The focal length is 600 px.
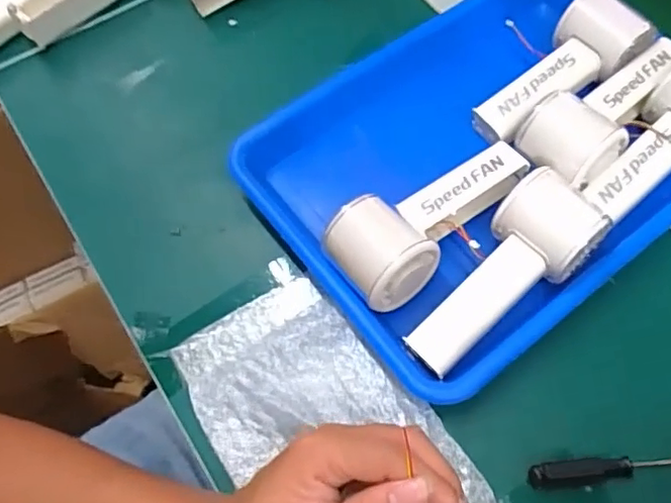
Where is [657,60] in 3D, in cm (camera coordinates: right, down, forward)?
(24.2, -14.3, 42.2)

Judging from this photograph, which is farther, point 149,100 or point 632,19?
point 149,100

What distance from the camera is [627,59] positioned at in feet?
1.393

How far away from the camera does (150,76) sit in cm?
54.8

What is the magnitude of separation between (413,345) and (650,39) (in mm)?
292

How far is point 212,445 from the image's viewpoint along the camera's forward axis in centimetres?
37.6

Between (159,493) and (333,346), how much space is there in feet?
0.431

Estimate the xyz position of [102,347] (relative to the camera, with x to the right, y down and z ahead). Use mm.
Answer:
(-297, 129, 824)

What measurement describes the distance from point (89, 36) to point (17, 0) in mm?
60

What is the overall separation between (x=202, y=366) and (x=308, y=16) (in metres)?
0.323

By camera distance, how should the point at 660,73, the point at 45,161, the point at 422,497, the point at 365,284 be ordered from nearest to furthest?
the point at 422,497 → the point at 365,284 → the point at 660,73 → the point at 45,161

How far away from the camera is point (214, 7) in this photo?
1.835ft

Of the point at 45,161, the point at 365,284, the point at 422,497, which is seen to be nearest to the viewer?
the point at 422,497

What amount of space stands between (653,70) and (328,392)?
33.0 centimetres

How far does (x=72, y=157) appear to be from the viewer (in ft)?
1.710

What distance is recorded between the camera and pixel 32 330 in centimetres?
79.2

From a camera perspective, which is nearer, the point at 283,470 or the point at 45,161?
the point at 283,470

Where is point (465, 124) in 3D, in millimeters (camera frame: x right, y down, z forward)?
(113, -107, 498)

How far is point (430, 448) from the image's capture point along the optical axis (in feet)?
0.969

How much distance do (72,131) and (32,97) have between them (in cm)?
5.0

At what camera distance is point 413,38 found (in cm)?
48.1

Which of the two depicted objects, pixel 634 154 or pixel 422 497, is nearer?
pixel 422 497

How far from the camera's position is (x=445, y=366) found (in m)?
0.357
